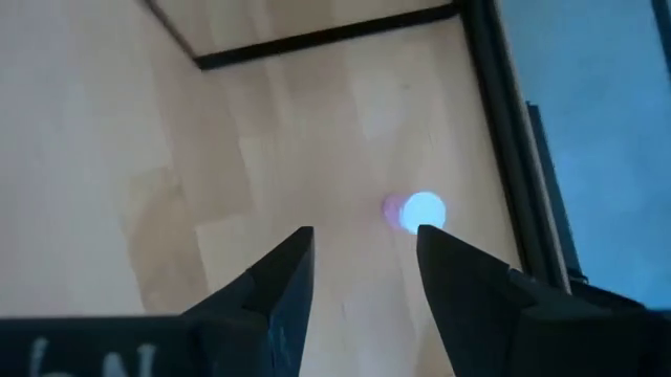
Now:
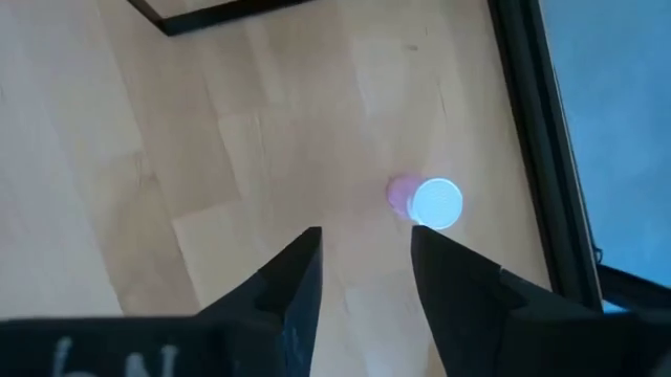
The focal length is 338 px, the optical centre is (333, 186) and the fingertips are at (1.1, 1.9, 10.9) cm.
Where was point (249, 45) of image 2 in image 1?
[267, 80]
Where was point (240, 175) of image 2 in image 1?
[254, 188]
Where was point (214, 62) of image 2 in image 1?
[238, 94]
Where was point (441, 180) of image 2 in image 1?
[428, 194]
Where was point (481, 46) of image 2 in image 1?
[465, 90]
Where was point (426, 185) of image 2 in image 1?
[414, 198]
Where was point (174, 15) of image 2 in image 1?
[208, 53]
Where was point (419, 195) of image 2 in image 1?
[408, 205]
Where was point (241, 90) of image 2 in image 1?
[259, 116]
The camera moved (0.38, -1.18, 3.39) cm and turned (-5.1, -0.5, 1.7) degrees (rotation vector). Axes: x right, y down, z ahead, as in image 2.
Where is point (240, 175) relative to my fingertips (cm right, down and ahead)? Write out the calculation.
In image 1: (254, 188)
Lens distortion: small
Without the rotation = (254, 188) rotated by (5.1, 0.5, -1.7) degrees = (257, 160)
Disparity in x = 257 - 240 = 17 px
Pixels from centre = 257 - 333 = -76 px
Depth = (focal length · move right - pixels from centre · move ahead) / disparity = (338 · 0.38 - (-76) · 3.39) / 17 = (128.44 - (-257.64)) / 17 = 386.08 / 17 = 22.7 cm
Right of the camera = (x - centre x) · depth / focal length = (240 - 333) · 22.7 / 338 = -6.2 cm
Down from the camera = (y - centre y) · depth / focal length = (175 - 186) · 22.7 / 338 = -0.7 cm
Offset = (right, down, depth) - fingertips = (-6.2, -0.7, 22.7) - (1.1, 1.9, 10.9) = (-7.3, -2.6, 11.8) cm
Would closing now pinch that exact spot? no
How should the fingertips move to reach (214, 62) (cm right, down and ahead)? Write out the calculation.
In image 1: (238, 94)
Lens distortion: small
Without the rotation = (238, 94) rotated by (5.1, 0.5, -1.7) degrees = (235, 64)
Disparity in x = 235 - 214 = 21 px
Pixels from centre = 235 - 333 = -98 px
Depth = (focal length · move right - pixels from centre · move ahead) / disparity = (338 · 0.38 - (-98) · 3.39) / 21 = (128.44 - (-332.22)) / 21 = 460.66 / 21 = 21.9 cm
Right of the camera = (x - centre x) · depth / focal length = (214 - 333) · 21.9 / 338 = -7.7 cm
Down from the camera = (y - centre y) · depth / focal length = (62 - 186) · 21.9 / 338 = -8.0 cm
Offset = (right, down, depth) - fingertips = (-7.7, -8.0, 21.9) - (1.1, 1.9, 10.9) = (-8.8, -9.9, 11.0) cm
Would closing now pinch that exact spot? no
